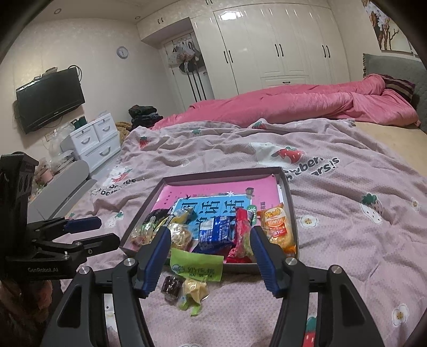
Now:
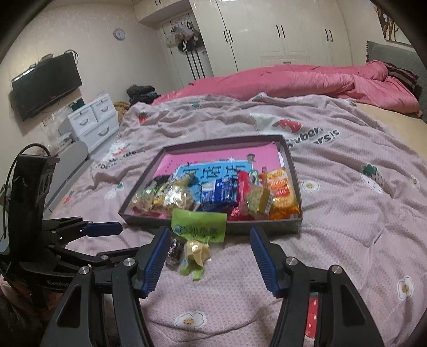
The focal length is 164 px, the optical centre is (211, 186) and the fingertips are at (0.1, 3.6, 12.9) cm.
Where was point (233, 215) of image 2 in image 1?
[230, 255]
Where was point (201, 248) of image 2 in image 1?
[199, 287]
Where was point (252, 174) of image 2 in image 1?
[250, 211]
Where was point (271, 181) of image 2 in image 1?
[269, 220]
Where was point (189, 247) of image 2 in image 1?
[187, 286]
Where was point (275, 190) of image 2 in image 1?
[272, 230]
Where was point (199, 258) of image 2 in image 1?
[197, 296]
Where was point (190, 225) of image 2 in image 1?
[188, 265]
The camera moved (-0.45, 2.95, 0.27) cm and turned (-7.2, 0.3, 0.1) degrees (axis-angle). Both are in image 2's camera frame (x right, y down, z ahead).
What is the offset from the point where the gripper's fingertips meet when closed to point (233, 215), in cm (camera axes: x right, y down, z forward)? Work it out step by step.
Match in image 1: (230, 255)
Lens distortion: too large to triangulate
Depth by eye: about 21.7 cm
Right of the camera = (x - centre x) * depth / focal length = (233 - 211) * 21.7 / 164 = 2.9 cm
Down from the camera = (y - centre y) * depth / focal length = (215 - 186) * 21.7 / 164 = 3.8 cm
Offset = (right, down, depth) - fingertips = (2.9, 3.8, 21.7) - (0.1, 3.6, 12.9) = (2.8, 0.2, 8.8) cm
If I closed now, would that point be between the fingertips? no
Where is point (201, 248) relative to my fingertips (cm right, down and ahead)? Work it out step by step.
Match in image 1: (199, 287)
Lens distortion: too large to triangulate
Depth by eye: about 19.4 cm
Right of the camera: about -1.2 cm
Down from the camera: about 7.6 cm
Offset = (right, down, depth) - fingertips = (-1.2, 7.6, 19.4) - (0.1, 3.6, 12.9) = (-1.3, 4.0, 6.5) cm
If I closed now, would that point be between the fingertips? no
